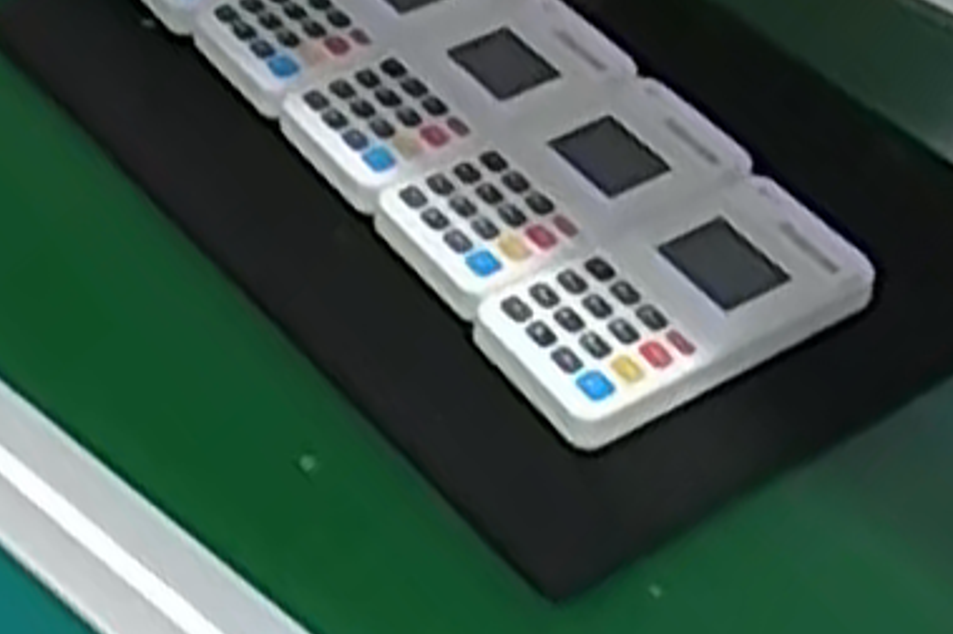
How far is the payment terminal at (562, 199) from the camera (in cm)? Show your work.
Edges: (407, 264), (699, 111)
Physical size ≈ 11.2 cm
Size in pixels = sqrt((699 - 407)^2 + (264 - 111)^2) = 330 px
Focal length ≈ 1850 px
Distance from the camera = focal length * physical size / size in pixels = 1850 * 11.2 / 330 = 62.8 cm
